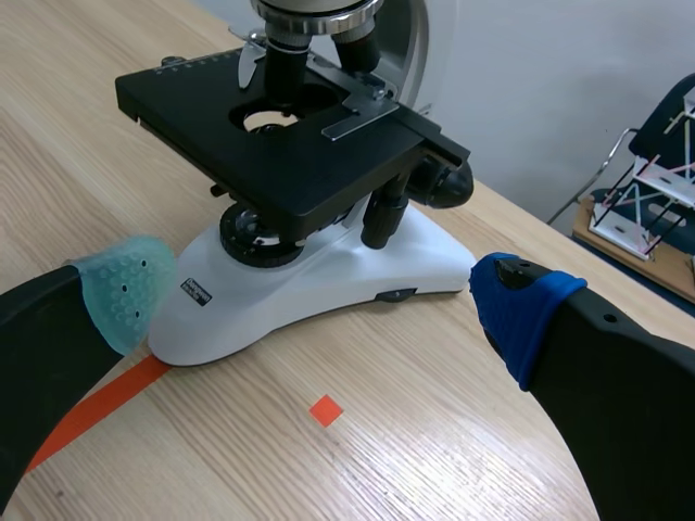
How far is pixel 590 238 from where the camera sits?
3.632 ft

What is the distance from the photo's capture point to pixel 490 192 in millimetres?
591

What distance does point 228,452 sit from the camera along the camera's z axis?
0.289 metres

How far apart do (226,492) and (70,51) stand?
60.0 centimetres

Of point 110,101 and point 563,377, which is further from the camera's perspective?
point 110,101

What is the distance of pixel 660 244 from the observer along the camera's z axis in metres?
1.151

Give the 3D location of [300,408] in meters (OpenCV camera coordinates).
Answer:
(-0.041, 0.114, 0.321)

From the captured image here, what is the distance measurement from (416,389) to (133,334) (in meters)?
0.289

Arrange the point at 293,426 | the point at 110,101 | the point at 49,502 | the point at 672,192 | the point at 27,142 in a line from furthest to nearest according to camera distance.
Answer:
the point at 672,192, the point at 110,101, the point at 27,142, the point at 293,426, the point at 49,502

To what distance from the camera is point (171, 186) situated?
44.3cm

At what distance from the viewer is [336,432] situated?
1.036 feet

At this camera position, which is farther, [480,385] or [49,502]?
[480,385]

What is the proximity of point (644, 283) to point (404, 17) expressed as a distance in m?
1.081

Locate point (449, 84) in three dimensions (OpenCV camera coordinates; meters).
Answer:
(0.309, -0.570, 1.383)

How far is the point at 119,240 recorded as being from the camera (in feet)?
1.254

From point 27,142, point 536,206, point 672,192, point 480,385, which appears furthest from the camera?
point 536,206

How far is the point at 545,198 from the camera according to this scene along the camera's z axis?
145.9cm

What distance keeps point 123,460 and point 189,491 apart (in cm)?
4.7

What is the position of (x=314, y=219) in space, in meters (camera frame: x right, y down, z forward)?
(-0.019, -0.018, 0.199)

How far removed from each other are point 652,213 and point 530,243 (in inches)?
34.75

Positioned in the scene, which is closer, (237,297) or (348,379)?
(237,297)

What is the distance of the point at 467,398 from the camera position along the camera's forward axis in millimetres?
362

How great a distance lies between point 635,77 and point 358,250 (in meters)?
1.215
